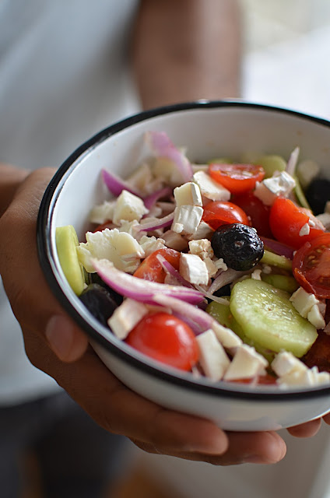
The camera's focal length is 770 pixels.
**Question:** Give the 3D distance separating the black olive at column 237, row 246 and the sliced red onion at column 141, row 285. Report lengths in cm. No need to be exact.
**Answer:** Approximately 4 cm.

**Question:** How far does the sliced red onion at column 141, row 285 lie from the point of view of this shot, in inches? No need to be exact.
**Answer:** The depth is 12 in.

